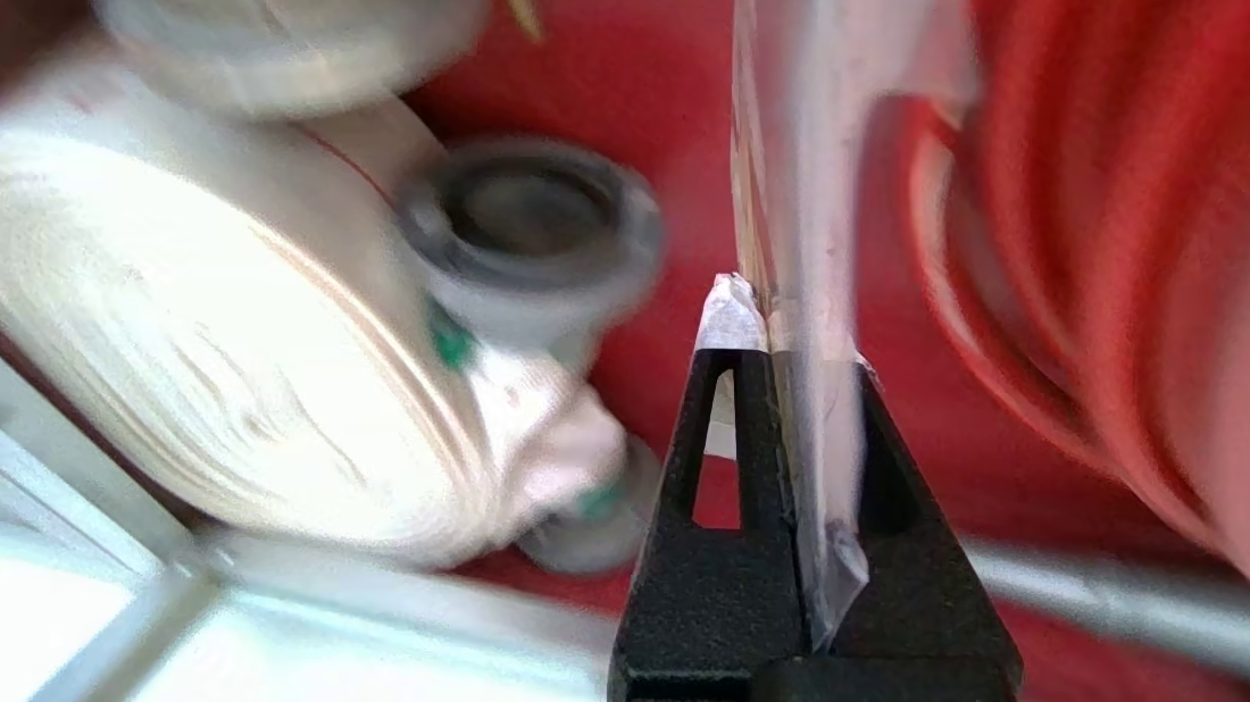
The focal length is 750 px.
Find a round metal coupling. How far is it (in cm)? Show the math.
Pixel: (528, 217)
Edges: (427, 286), (646, 186)
Apparent span = √((646 - 427)² + (286 - 186)²) = 241 px
Physical span ≈ 9.9 cm
Depth = focal length · physical span / apparent span = 750 · 9.9 / 241 = 30.8 cm
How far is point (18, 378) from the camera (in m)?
0.31
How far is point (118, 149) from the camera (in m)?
0.24
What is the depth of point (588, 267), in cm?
28.9
